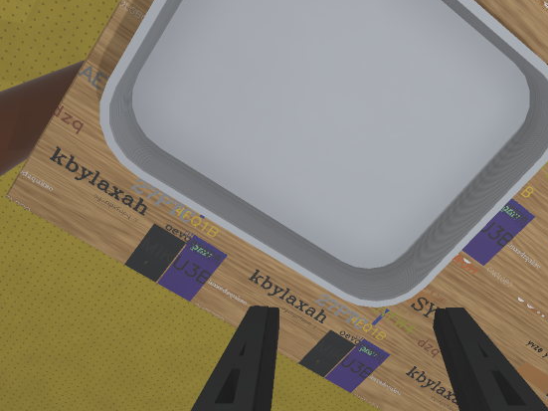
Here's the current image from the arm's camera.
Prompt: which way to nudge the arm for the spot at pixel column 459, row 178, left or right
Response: right

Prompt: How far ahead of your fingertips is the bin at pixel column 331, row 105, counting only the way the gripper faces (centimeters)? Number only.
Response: 31.9

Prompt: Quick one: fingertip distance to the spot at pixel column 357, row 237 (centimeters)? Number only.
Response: 36.3

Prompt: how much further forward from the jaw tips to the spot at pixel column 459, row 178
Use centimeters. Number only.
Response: 32.1

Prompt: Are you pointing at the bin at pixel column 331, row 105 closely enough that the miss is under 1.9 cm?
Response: No

